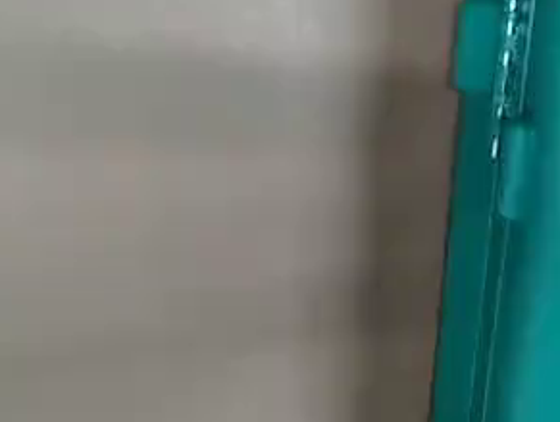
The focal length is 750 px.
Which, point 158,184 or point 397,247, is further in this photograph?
point 397,247

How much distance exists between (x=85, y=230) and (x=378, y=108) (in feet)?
0.407

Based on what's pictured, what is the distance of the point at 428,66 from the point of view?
313 millimetres

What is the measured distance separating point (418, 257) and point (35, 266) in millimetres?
160

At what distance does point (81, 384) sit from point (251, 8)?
5.97 inches

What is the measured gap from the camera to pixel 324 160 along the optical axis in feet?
1.001

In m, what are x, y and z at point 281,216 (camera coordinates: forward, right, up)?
(0.304, 0.002, -0.002)

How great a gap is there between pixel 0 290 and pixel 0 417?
47mm

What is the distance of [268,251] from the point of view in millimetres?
305

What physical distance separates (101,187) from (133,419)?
93 mm

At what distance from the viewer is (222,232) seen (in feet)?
0.968

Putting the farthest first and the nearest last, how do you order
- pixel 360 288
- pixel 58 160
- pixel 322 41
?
pixel 360 288, pixel 322 41, pixel 58 160

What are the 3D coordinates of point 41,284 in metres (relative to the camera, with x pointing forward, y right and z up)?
(0.272, -0.082, -0.026)

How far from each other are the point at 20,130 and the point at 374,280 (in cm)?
15.5

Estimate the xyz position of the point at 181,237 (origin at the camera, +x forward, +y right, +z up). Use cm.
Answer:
(28.9, -3.6, -1.0)

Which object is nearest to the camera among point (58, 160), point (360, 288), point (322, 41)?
point (58, 160)

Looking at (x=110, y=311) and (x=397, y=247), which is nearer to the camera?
(x=110, y=311)

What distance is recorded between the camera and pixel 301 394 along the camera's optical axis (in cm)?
32.7

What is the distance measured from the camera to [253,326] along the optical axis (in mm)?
310

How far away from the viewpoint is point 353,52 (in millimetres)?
298

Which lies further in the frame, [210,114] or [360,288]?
[360,288]

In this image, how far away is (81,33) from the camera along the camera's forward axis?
0.845 feet

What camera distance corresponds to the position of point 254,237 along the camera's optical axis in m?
0.301
